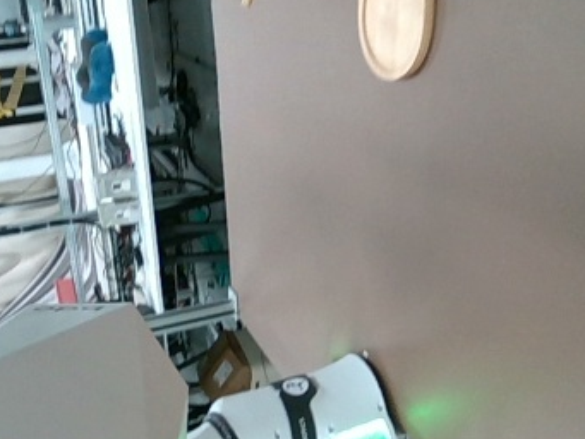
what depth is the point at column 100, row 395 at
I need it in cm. 15.5 cm
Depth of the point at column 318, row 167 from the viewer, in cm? 103.2 cm
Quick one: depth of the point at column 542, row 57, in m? 0.595 m
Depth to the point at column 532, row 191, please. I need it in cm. 63.0 cm
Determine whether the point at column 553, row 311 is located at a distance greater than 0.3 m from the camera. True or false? true
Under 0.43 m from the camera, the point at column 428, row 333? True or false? false
